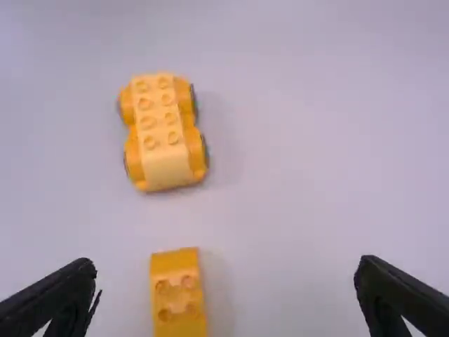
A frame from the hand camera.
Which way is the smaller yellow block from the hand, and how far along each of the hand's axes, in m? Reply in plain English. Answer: My fingers reach the smaller yellow block once I move 0.029 m to the left, 0.060 m down and 0.043 m forward.
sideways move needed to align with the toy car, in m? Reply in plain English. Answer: The side offset from the fingertips to the toy car works out to 0.046 m to the left.
